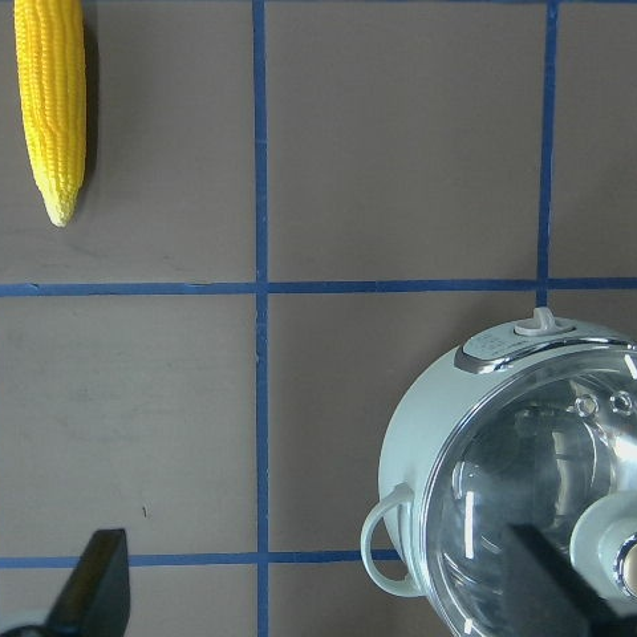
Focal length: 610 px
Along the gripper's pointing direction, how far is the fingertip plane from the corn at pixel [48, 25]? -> Something like 13 inches.
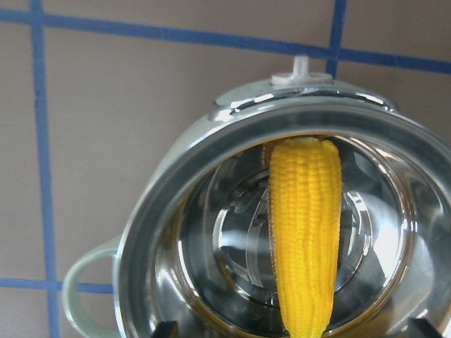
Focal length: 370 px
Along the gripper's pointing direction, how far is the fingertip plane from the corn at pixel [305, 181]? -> Something like 3 inches.
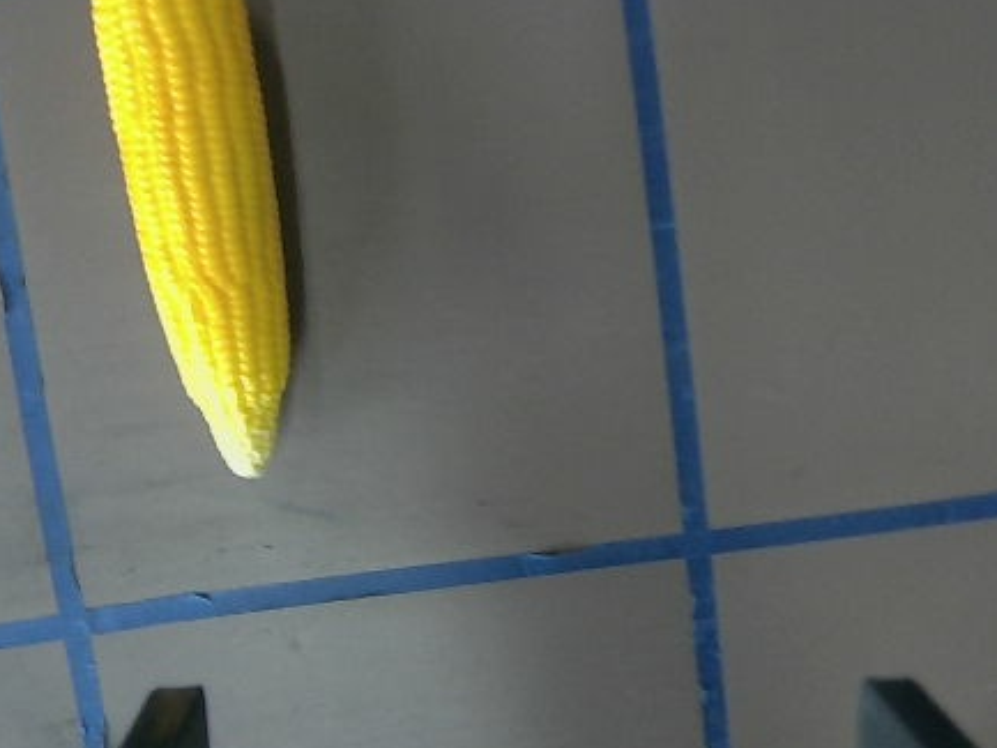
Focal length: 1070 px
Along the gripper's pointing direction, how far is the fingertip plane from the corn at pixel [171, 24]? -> Something like 8 inches.
